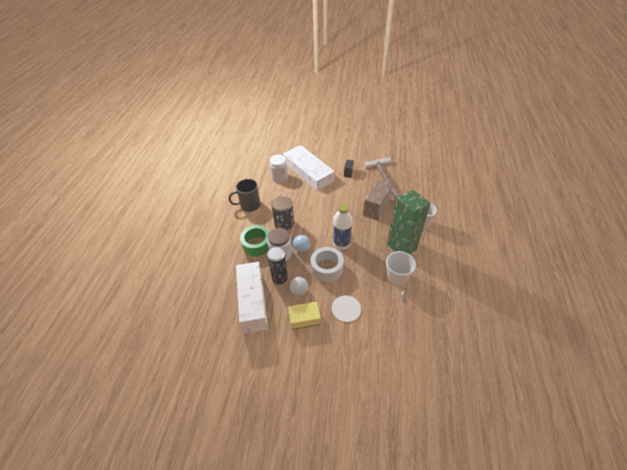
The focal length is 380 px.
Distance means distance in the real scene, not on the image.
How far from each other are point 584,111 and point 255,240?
1.68m

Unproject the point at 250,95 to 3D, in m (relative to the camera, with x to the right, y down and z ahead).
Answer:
(-0.339, -0.749, 1.998)

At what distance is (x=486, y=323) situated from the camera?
1.10 meters

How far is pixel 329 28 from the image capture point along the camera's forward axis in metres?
2.55

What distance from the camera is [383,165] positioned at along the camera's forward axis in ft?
5.17

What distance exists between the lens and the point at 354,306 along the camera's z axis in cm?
114.6

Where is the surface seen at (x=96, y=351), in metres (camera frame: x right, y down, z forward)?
(-0.625, 0.336, 1.075)

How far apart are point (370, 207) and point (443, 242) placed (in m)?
0.28

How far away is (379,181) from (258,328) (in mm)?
690

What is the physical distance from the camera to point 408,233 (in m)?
1.16

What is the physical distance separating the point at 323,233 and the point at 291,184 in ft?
0.96

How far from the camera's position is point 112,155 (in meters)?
1.68

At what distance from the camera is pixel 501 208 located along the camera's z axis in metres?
1.40

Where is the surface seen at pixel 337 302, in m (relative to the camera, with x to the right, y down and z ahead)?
(0.075, 0.207, 1.157)

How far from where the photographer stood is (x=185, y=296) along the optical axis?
3.902ft

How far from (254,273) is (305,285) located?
0.16m

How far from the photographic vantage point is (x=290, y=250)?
1.25 m

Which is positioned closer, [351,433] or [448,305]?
[351,433]

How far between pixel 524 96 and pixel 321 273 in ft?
4.95
